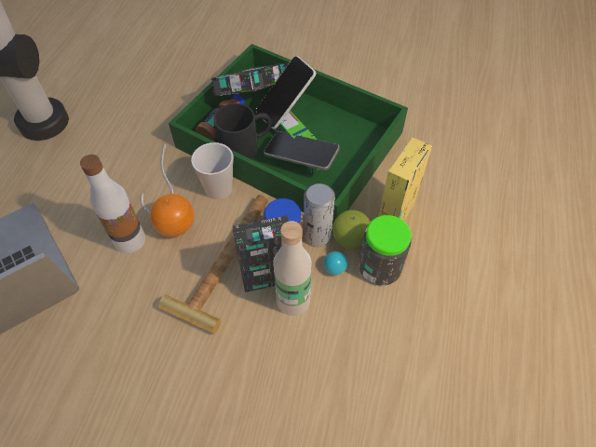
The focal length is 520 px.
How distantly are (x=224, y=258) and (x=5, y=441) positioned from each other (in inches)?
17.52

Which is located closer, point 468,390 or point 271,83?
point 468,390

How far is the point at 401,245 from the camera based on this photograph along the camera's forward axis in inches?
33.92

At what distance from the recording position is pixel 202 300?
0.917 metres

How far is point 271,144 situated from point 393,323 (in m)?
0.439

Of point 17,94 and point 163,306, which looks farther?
point 17,94

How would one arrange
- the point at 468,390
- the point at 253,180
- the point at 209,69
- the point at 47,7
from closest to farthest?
the point at 468,390, the point at 253,180, the point at 209,69, the point at 47,7

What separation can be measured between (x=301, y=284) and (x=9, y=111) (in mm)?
845

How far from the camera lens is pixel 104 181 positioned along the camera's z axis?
84.7 cm

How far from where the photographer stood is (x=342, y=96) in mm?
1170

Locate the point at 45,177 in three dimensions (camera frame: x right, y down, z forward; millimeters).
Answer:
(-529, -96, 1098)

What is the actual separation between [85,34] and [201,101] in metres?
0.470

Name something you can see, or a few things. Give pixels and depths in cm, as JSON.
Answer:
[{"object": "mug", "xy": [237, 122], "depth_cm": 112.1}, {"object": "phone", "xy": [302, 150], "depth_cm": 106.4}, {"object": "box", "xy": [248, 79], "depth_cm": 104.3}]

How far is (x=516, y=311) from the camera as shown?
925 millimetres

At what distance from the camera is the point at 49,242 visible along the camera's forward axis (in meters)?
0.995

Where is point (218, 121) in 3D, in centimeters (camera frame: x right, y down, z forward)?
(-16.4, -21.1, 108.3)

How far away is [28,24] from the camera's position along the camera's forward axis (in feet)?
4.544

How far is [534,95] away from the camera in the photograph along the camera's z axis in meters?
1.228
